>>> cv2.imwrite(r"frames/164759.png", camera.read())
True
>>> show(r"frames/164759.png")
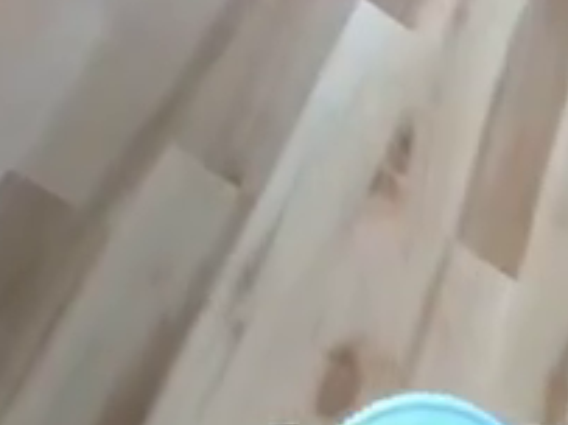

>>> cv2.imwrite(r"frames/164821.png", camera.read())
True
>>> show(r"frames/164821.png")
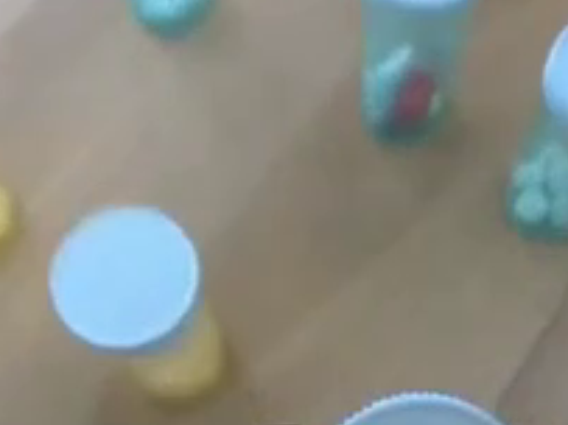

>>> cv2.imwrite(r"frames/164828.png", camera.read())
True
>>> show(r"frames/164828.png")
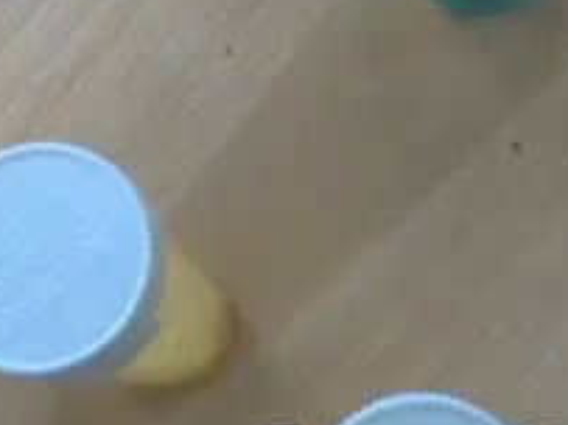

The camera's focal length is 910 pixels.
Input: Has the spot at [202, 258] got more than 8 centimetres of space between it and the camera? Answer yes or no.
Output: Yes.
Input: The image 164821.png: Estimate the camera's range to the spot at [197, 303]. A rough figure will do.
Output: About 16 centimetres.
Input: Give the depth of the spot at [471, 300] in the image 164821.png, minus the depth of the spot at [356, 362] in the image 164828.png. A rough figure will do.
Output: 6 centimetres.
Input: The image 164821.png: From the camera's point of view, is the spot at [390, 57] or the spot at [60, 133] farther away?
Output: The spot at [60, 133].
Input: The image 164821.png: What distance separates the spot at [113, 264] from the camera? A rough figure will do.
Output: About 16 centimetres.
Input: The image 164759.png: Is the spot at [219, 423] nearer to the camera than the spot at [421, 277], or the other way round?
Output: The spot at [219, 423].
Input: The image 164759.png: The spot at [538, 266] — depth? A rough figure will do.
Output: About 45 centimetres.
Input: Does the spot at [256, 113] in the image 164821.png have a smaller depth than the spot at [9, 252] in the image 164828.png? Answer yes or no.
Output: No.
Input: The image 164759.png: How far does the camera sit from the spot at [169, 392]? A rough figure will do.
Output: About 34 centimetres.
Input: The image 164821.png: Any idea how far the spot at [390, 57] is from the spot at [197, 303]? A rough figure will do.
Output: About 8 centimetres.
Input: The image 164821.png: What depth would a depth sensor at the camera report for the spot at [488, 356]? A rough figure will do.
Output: About 22 centimetres.
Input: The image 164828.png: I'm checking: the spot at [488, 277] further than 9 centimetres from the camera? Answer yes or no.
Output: Yes.
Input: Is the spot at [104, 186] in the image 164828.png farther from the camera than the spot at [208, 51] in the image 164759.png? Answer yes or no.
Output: No.
